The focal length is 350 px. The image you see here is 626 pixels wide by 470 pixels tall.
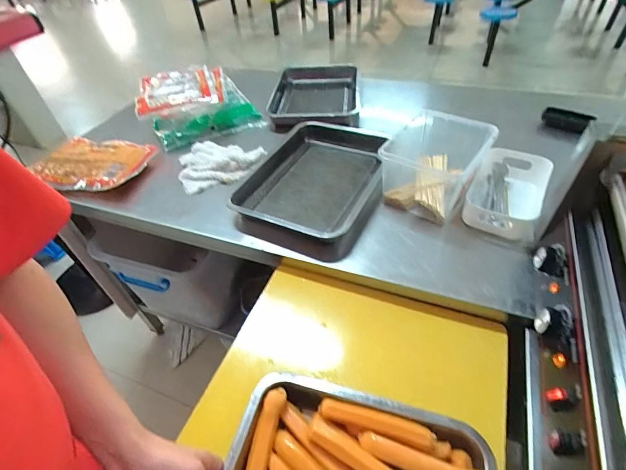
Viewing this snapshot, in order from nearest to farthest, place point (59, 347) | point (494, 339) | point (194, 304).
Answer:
1. point (59, 347)
2. point (494, 339)
3. point (194, 304)

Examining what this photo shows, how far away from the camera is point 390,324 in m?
0.625

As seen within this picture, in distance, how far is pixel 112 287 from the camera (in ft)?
4.002

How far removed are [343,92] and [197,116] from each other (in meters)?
0.530

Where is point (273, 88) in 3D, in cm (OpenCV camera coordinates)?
(-14.0, -52.4, 124.1)

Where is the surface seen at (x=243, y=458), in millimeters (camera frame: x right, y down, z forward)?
(-87, 280, 434)

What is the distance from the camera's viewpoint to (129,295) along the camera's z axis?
4.066ft

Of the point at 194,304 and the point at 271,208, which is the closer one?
the point at 271,208

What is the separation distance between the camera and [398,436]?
427 millimetres

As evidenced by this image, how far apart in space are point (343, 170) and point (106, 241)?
3.130ft

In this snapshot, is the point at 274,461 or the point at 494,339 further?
the point at 494,339

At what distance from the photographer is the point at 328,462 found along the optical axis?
0.424 m

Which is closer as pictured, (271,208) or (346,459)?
(346,459)

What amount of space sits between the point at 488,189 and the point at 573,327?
370mm

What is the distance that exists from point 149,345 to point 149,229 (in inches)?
33.37

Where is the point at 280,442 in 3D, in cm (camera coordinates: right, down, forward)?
(-4.2, 26.6, 44.5)

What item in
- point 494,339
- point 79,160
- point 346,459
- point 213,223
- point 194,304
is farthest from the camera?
point 194,304

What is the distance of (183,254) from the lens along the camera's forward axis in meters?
1.273

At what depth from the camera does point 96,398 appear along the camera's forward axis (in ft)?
1.079

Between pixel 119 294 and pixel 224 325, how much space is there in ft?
1.389

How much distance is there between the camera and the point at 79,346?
343 mm

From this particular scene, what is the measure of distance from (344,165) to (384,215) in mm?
189

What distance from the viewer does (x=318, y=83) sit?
1.228 meters
